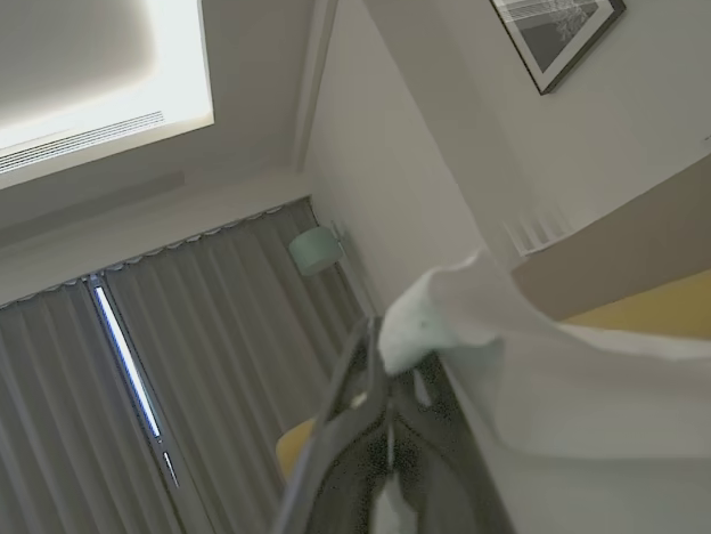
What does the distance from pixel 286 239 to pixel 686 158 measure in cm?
276.9

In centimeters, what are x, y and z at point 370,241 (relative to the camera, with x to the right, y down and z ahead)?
(8.9, -14.0, 310.4)

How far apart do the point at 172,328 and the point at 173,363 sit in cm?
22.3

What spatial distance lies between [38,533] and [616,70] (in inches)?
140.88

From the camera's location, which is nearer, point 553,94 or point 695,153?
point 695,153

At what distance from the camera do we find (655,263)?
1277 millimetres

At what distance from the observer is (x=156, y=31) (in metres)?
2.540

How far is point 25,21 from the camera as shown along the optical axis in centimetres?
220.3

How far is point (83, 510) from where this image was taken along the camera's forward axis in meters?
3.161

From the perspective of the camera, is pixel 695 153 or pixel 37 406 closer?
pixel 695 153

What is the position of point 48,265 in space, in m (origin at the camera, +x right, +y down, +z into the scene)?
(-1.853, -0.008, 3.444)

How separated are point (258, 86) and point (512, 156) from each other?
1.500 meters

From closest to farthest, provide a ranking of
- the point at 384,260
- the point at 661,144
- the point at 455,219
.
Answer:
the point at 661,144, the point at 455,219, the point at 384,260

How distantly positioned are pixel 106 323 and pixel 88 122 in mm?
1240

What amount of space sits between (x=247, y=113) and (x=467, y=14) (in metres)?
1.492

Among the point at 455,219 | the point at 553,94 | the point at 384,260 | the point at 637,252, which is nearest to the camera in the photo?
the point at 637,252

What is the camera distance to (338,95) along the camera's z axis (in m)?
2.743

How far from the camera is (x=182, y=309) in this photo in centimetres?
358.0

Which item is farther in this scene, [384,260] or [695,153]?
[384,260]

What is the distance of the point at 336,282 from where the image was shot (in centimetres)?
381.9

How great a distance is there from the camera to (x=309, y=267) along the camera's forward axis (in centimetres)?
332.6

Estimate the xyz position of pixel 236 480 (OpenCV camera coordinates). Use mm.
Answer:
(-716, 1292, 3340)

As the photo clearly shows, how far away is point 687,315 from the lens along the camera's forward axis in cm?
91.3
